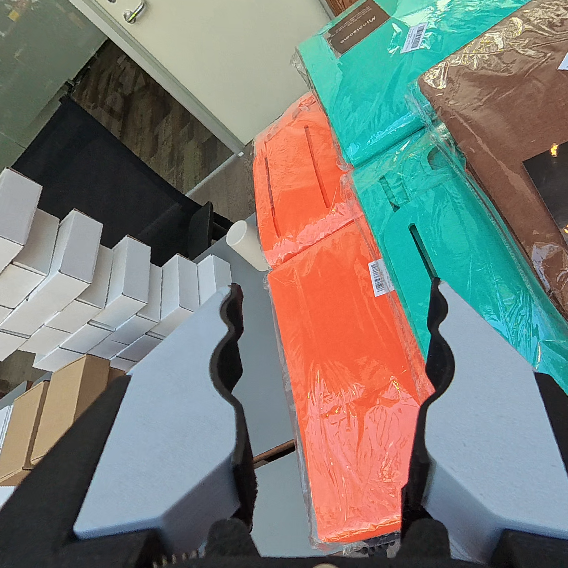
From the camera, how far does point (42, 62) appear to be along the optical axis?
241.5 cm

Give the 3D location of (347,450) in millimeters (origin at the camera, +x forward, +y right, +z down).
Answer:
(364, 67, 167)

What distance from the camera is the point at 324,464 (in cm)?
37.3

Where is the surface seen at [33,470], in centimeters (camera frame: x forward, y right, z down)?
(7.4, -4.4, 3.4)

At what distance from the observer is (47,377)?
1366mm

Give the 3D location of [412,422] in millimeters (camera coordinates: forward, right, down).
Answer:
(335, 123, 131)

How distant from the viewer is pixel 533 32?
0.330m

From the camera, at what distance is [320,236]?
56.0 centimetres

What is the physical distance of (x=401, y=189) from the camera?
419 mm

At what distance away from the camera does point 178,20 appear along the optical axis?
7.515 feet

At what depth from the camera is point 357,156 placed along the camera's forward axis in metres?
0.491

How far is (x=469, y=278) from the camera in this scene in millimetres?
316
